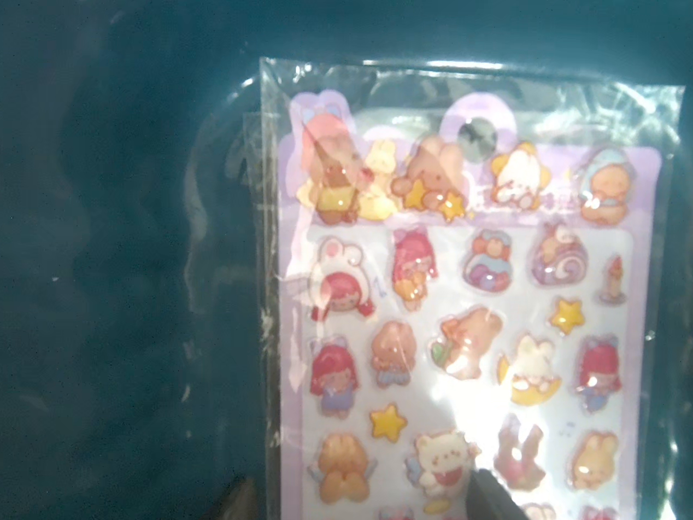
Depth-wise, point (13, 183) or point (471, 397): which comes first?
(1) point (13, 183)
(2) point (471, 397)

(1)

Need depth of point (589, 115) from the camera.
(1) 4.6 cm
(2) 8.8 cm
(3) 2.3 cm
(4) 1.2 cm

(2)

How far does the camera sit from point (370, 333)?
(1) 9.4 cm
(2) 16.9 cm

(1)

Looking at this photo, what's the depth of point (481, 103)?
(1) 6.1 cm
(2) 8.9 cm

(2)

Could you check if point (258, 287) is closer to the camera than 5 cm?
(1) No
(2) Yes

(1)

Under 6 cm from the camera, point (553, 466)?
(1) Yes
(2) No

(2)

